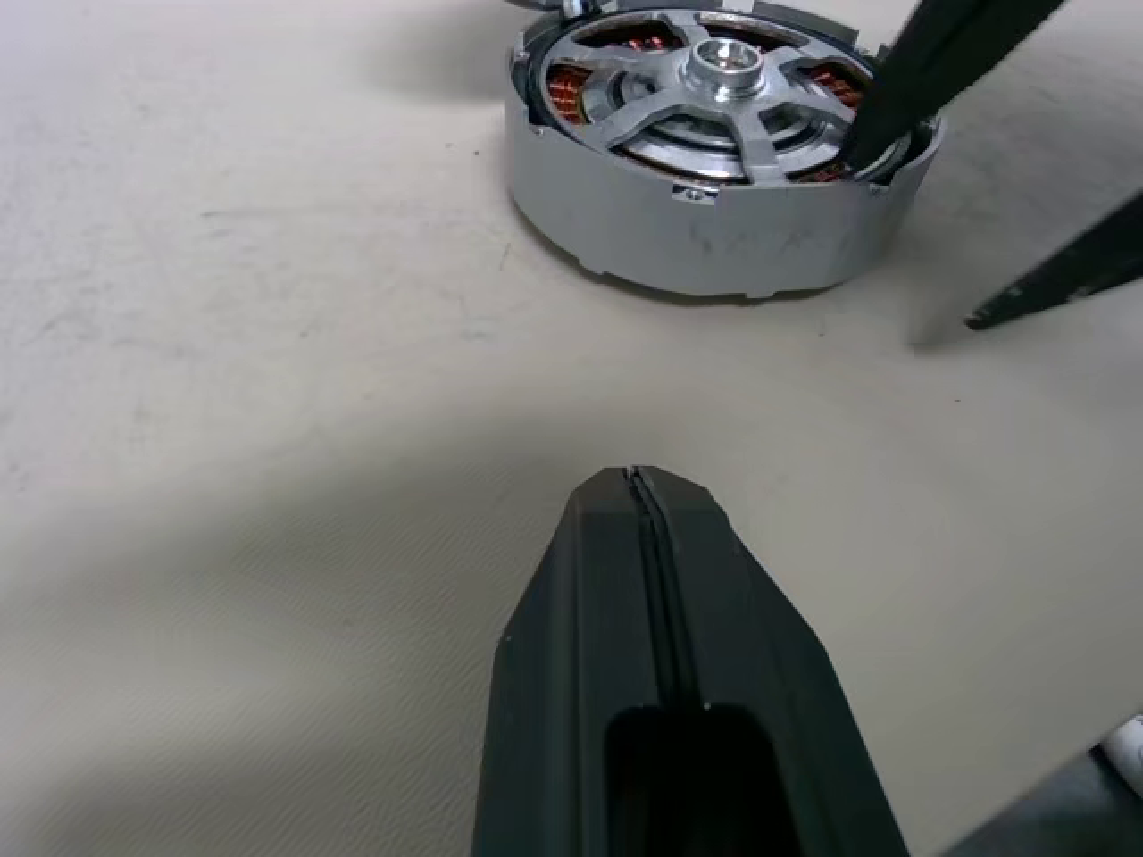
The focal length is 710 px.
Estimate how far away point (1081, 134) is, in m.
0.202
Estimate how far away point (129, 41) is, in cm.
21.1
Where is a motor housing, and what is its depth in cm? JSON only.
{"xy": [697, 224], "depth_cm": 12.9}
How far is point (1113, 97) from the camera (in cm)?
21.9
